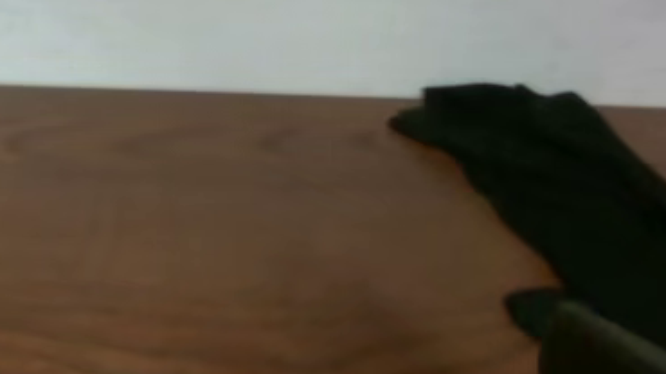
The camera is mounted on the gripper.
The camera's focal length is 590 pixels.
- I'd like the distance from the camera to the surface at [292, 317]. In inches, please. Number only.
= 15.8
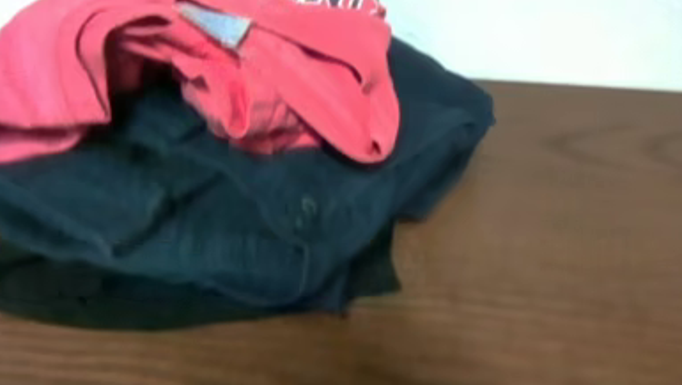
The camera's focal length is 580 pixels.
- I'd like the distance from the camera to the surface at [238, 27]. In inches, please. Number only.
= 11.8
